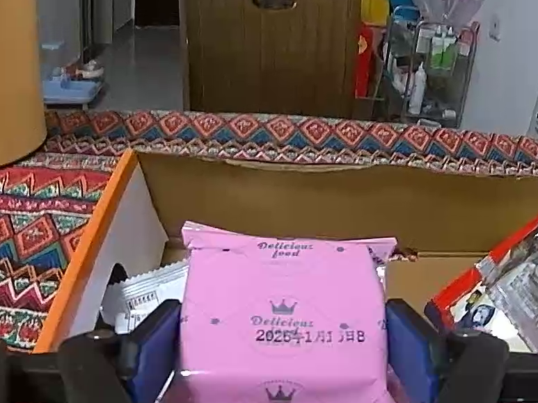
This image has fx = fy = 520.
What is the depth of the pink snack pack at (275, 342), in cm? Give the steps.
True size ~ 5.6 cm
Edges: (180, 335), (387, 351)
Size in pixels = sqrt((387 - 180)**2 + (351 - 335)**2) = 208 px
Distance from the camera = focal length * true size / size in pixels = 520 * 5.6 / 208 = 14.0 cm
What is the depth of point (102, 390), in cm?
7.9
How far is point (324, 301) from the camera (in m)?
0.146
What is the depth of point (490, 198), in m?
0.332
